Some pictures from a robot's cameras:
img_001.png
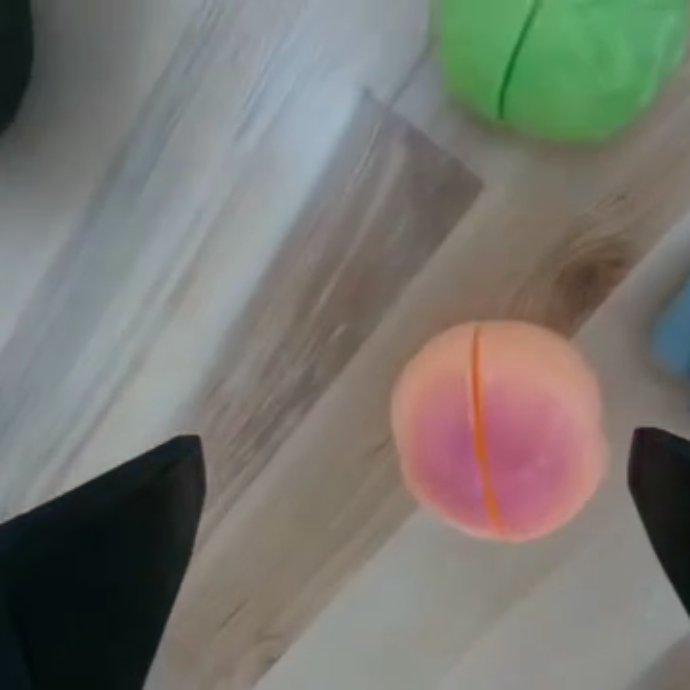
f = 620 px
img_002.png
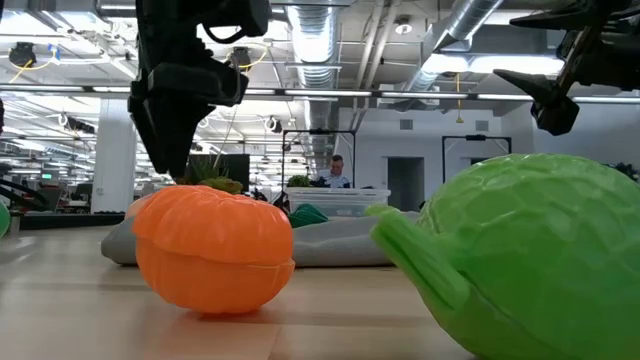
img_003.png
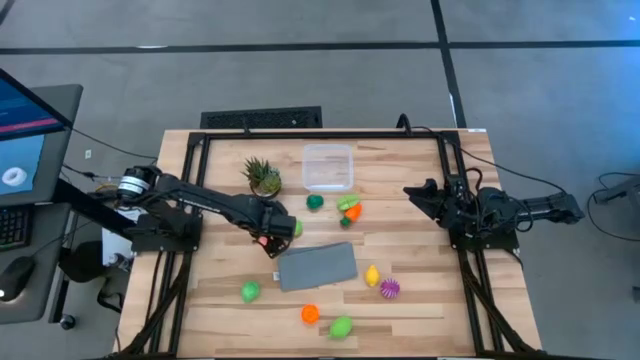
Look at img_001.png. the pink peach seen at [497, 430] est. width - 4.7 cm
